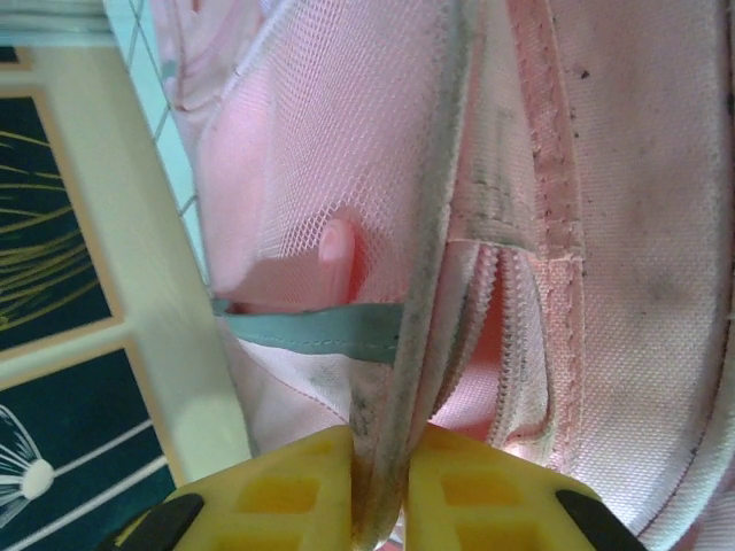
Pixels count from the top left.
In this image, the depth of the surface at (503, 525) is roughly 57 millimeters.
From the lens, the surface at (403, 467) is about 77 millimeters away.
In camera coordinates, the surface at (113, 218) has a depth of 614 millimeters.
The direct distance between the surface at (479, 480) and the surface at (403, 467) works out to 13 millimeters.
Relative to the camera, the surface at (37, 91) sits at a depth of 589 millimeters.
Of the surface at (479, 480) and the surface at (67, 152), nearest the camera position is the surface at (479, 480).
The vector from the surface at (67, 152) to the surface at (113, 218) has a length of 102 millimeters.
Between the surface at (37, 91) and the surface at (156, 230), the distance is 228 millimeters.
